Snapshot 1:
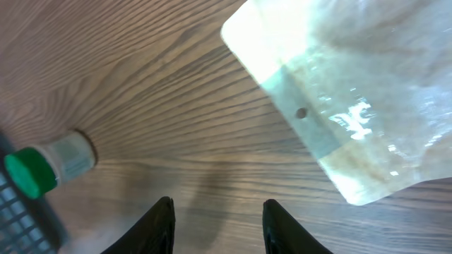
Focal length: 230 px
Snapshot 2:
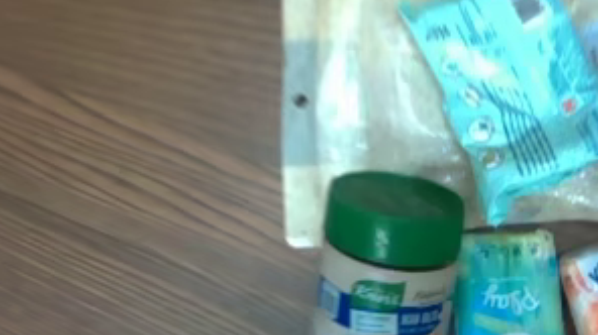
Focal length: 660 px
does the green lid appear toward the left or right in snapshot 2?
Right.
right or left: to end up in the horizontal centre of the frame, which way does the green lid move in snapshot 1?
Right.
